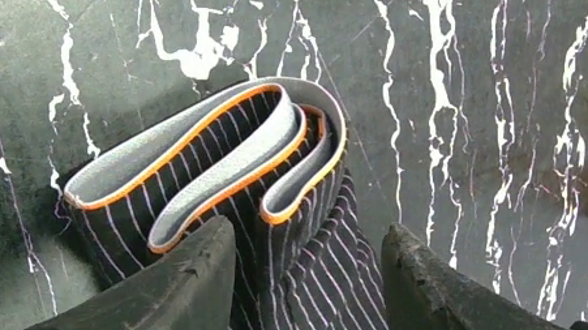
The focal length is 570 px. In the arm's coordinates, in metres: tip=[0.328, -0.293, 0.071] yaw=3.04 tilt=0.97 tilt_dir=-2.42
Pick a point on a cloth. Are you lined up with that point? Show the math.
Cloth: at (237, 159)
Spot straight below the gripper: (275, 220)
Error right in the image ≈ -0.001 m
Error up in the image ≈ 0.016 m
Image right, in the arm's axes = (cos(yaw), sin(yaw)) = (cos(3.04), sin(3.04)) = (-0.995, 0.101)
Image up, in the arm's axes = (-sin(yaw), cos(yaw)) = (-0.101, -0.995)
Move = error right × image right + error up × image up = -0.001 × (-0.995, 0.101) + 0.016 × (-0.101, -0.995) = (-0.001, -0.016) m
Goal = tip + move = (0.328, -0.293) + (-0.001, -0.016) = (0.327, -0.309) m
Distance to move = √((-0.001)² + (-0.016)²) = 0.016 m
Lined up (within 0.02 m)? 0.016 < 0.02, so yes
